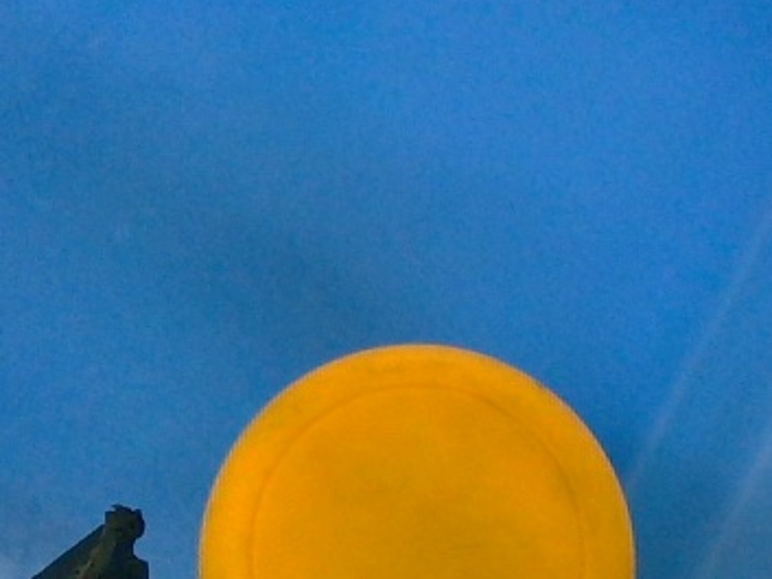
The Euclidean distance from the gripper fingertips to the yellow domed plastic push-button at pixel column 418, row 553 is 2.5 centimeters.
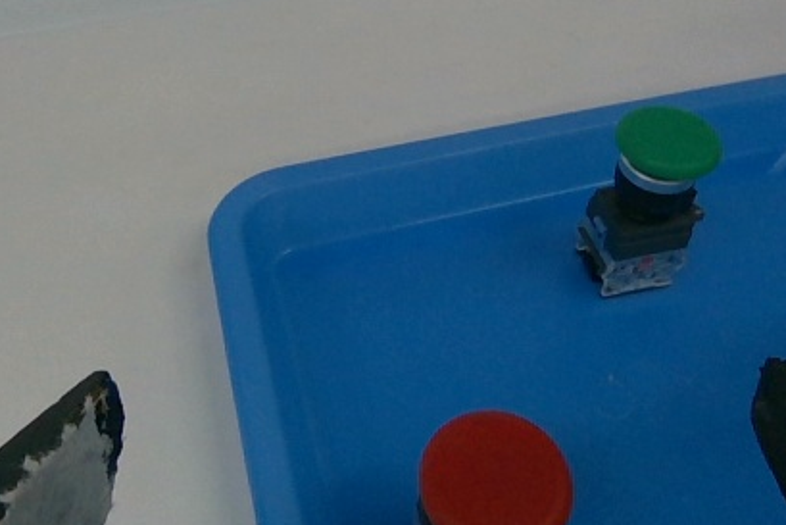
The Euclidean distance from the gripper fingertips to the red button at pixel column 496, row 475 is 10.2 centimeters.
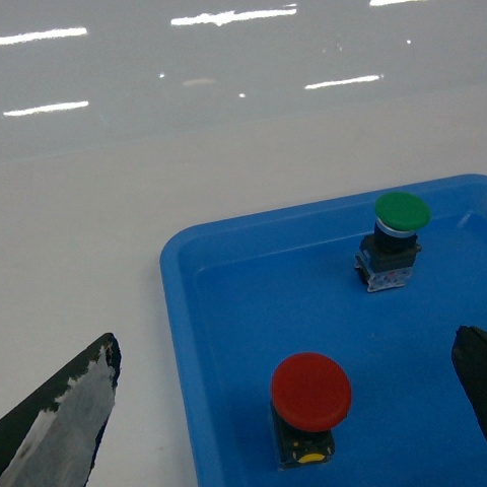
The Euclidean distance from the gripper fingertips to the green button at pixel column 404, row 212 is 20.8 centimeters.
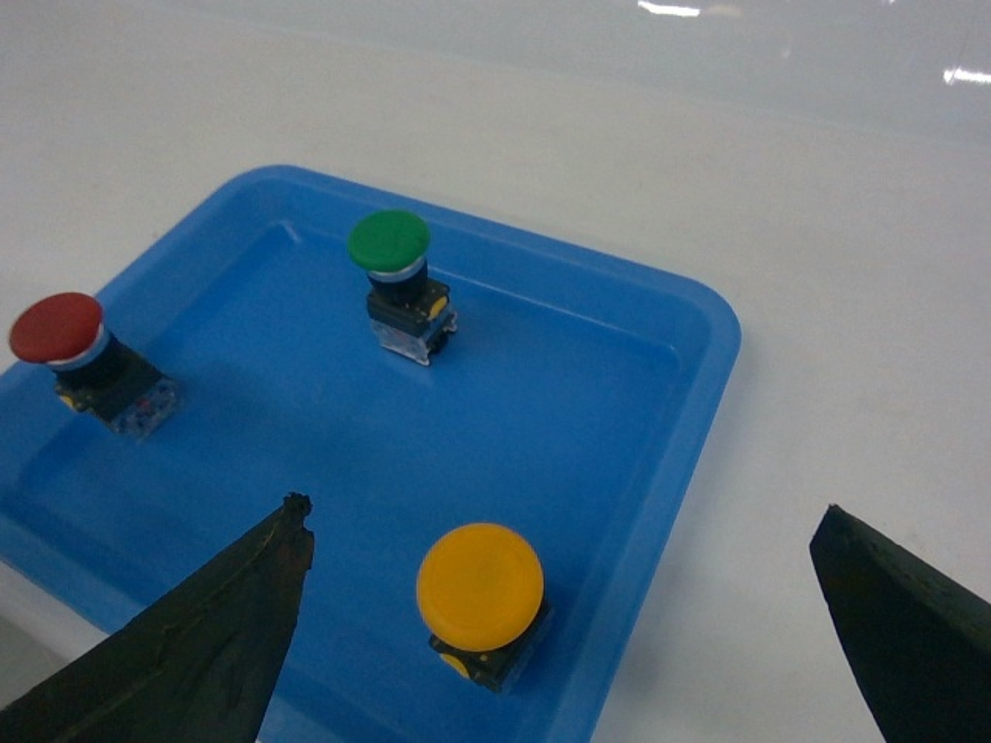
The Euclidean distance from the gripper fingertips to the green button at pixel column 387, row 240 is 21.1 centimeters.
